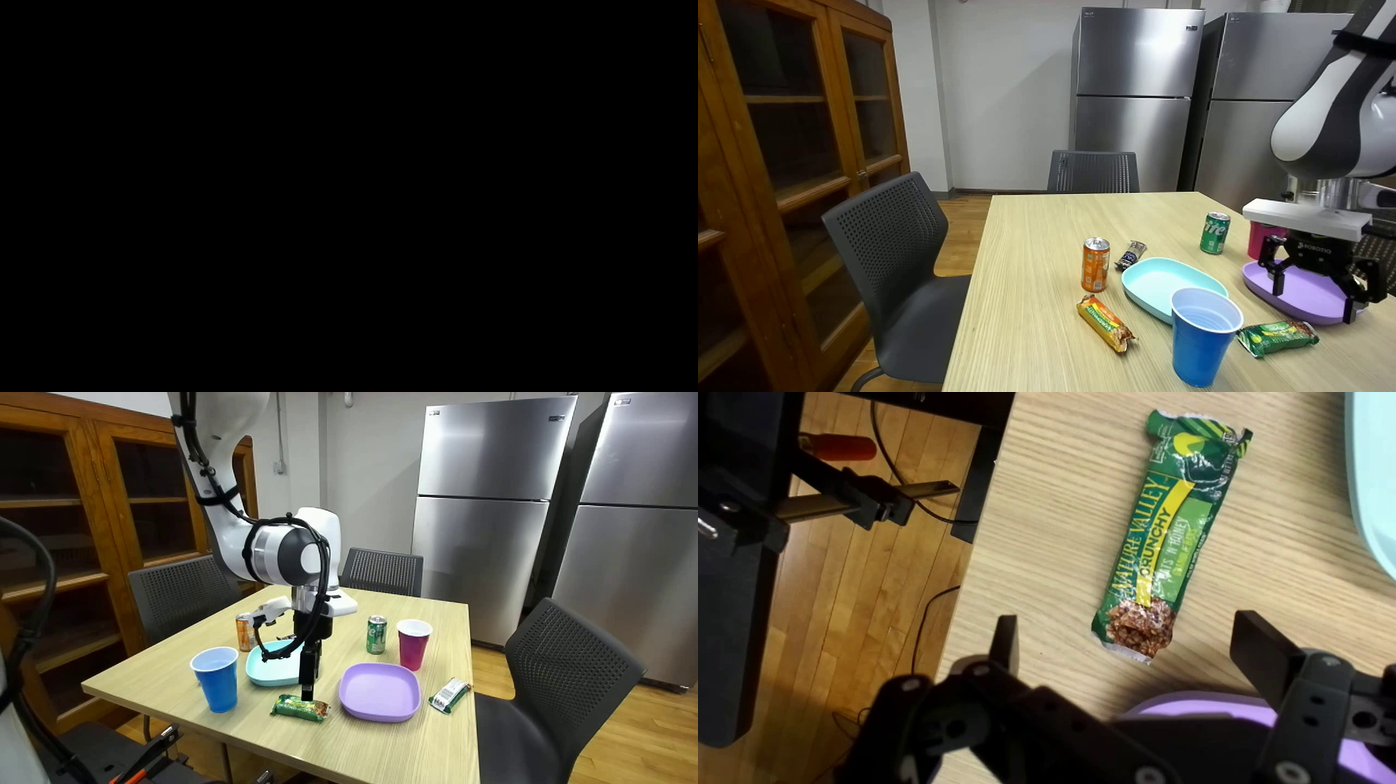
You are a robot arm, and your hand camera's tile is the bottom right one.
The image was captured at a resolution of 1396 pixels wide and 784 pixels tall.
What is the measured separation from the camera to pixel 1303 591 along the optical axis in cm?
22.1

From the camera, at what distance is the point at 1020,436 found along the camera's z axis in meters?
0.22

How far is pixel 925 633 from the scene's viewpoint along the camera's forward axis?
1121mm

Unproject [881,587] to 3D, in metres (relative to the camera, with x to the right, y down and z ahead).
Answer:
(-0.469, 0.010, 1.104)

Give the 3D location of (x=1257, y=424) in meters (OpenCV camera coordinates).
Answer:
(0.105, -0.081, 0.201)

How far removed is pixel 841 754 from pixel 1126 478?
1.45 meters

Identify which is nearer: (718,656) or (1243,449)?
(1243,449)

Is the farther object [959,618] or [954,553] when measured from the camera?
[954,553]

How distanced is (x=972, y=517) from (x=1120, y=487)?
2.659 feet

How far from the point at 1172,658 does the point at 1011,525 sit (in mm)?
128

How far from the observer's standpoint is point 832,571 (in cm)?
111.8

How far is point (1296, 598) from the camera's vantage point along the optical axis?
22.2cm

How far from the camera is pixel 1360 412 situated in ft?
0.55

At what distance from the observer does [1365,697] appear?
0.352 feet

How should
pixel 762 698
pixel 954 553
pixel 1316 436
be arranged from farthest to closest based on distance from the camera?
pixel 762 698
pixel 954 553
pixel 1316 436

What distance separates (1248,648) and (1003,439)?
16.4 centimetres

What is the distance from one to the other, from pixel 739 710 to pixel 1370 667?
0.40 meters

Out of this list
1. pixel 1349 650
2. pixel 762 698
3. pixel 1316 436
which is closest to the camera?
pixel 1316 436

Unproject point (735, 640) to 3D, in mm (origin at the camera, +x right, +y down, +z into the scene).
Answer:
(-201, 36, 254)

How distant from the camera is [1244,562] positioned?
0.22m

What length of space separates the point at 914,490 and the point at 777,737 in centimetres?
140.5

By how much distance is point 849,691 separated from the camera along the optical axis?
1.23m

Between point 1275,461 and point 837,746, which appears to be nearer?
point 1275,461
